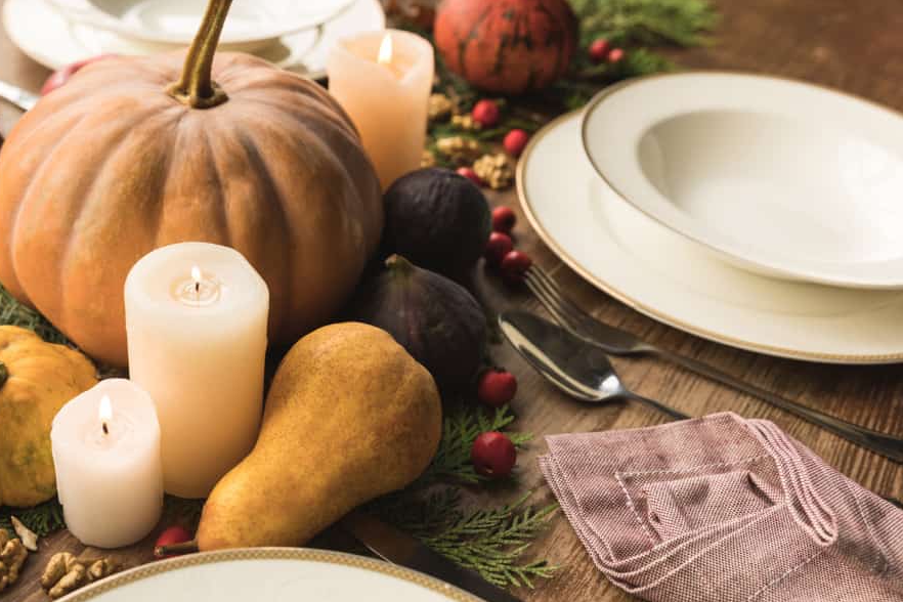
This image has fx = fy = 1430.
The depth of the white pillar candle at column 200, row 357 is 61.1 cm.
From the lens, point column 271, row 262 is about 67.3 cm away.
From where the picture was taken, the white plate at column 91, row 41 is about 93.6 cm away.
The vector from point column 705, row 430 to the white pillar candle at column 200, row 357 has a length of 24.4 cm.
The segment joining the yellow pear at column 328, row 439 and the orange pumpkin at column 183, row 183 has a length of 13.8 cm.
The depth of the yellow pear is 61.9 cm.
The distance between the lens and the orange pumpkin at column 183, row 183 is 65.6 cm.
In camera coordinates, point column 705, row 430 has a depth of 67.4 cm.
